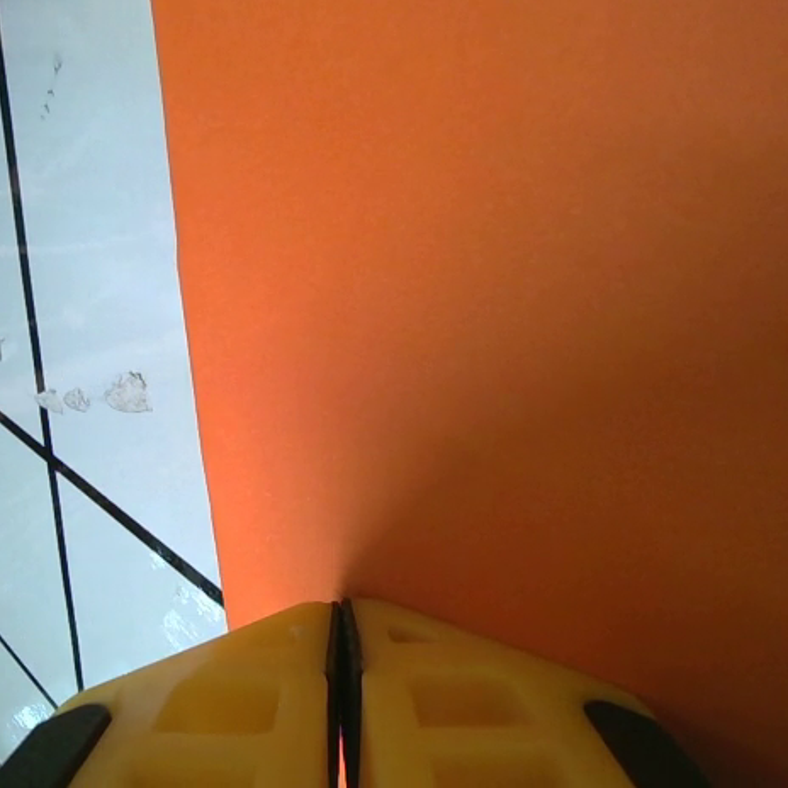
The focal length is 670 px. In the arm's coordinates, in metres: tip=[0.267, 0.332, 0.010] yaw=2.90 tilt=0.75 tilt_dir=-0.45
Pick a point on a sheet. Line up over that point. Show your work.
Sheet: at (520, 279)
Where the gripper would land: (355, 629)
Offset right in the picture ≈ 0.022 m
Offset up in the picture ≈ 0.052 m
Picture right, in the arm's axes = (cos(yaw), sin(yaw)) = (cos(2.90), sin(2.90)) = (-0.971, 0.239)
Picture up, in the arm's axes = (-sin(yaw), cos(yaw)) = (-0.239, -0.971)
Move = offset right × picture right + offset up × picture up = 0.022 × (-0.971, 0.239) + 0.052 × (-0.239, -0.971) = (-0.034, -0.045) m
Goal = tip + move = (0.267, 0.332) + (-0.034, -0.045) = (0.233, 0.287) m
Length of the move = √((-0.034)² + (-0.045)²) = 0.056 m
Already lined up (within 0.02 m)? 0.056 ≥ 0.02, so no
